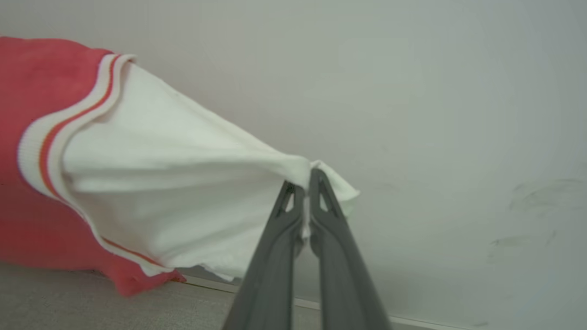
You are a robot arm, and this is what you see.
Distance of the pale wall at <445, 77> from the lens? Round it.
25 centimeters
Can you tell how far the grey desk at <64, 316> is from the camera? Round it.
23 centimeters
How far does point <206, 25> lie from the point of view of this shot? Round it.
23 centimeters
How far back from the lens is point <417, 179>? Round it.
32 centimeters
